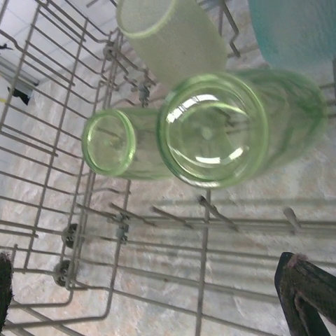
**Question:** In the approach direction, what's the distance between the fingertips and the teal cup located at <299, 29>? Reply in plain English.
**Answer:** Only counting the approach direction, the teal cup located at <299, 29> is forward of the fingertip plane by 14.3 centimetres.

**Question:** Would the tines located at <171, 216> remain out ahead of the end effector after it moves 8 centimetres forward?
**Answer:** Yes

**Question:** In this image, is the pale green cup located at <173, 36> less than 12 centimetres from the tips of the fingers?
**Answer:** No

